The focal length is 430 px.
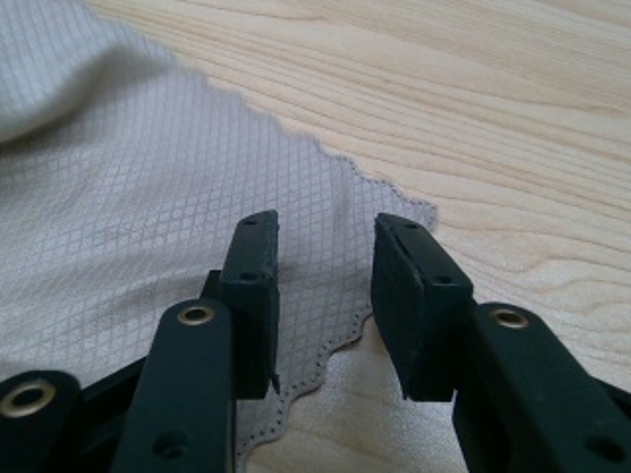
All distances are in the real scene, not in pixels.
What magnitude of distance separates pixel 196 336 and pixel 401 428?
0.06 meters

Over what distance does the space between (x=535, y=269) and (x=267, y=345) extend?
8.3 centimetres

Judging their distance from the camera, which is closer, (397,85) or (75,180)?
(75,180)

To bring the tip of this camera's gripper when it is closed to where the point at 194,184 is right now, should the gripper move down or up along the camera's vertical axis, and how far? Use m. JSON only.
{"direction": "up", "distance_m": 0.020}

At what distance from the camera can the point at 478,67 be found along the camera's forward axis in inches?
6.38

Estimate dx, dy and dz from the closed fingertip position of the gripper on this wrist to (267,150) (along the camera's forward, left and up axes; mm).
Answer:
(9, 16, 31)

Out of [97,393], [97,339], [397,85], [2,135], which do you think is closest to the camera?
[97,393]

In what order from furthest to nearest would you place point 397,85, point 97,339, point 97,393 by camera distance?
point 397,85 > point 97,339 > point 97,393

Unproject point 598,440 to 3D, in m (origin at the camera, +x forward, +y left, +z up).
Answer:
(0.049, -0.031, -0.022)

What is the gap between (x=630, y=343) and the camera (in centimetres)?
11.1

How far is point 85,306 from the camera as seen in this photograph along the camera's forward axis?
0.09m

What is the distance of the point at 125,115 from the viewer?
0.405 feet

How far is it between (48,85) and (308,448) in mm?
116

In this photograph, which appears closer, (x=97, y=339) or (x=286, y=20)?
(x=97, y=339)

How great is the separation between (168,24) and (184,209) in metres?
0.10

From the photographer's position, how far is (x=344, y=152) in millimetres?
136

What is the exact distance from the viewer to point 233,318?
70 mm

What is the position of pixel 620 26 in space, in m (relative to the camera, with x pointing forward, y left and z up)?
(0.181, -0.124, 0.086)

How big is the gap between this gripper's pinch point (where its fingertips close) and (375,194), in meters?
0.02

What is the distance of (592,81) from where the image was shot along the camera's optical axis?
162 millimetres

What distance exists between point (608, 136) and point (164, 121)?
0.473 ft

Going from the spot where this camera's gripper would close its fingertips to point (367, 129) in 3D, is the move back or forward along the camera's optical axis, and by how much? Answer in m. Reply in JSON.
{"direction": "forward", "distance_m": 0.030}

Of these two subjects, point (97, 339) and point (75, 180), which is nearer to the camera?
point (97, 339)

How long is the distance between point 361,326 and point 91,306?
5.9 centimetres

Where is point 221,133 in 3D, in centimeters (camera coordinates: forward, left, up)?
(12.5, 2.8, 3.0)

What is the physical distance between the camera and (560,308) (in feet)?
0.38

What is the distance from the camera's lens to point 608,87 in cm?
16.1
